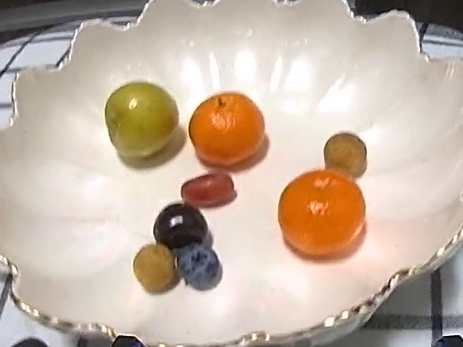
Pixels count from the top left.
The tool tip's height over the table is 0.096 meters.
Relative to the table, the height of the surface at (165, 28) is 0.049 meters.
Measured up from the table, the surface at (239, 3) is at 0.057 meters.
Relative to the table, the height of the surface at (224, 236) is 0.000 meters.
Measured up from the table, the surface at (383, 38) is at 0.054 meters.
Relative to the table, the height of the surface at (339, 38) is 0.045 meters.
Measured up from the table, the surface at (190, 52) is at 0.031 meters.
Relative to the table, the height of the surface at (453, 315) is 0.000 meters.
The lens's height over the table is 0.218 meters.
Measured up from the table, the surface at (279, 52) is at 0.029 meters.
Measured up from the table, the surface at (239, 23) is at 0.045 meters.
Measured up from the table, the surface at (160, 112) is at 0.041 meters.
